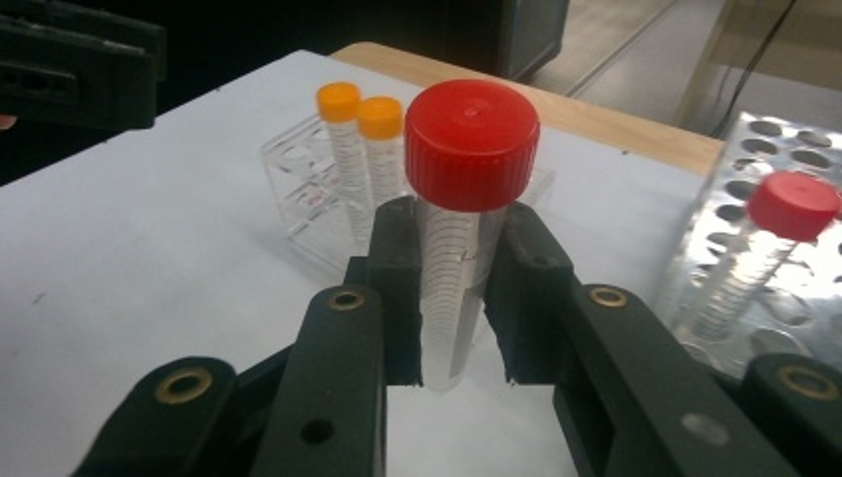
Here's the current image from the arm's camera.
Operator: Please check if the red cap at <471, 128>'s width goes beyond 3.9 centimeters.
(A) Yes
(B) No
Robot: B
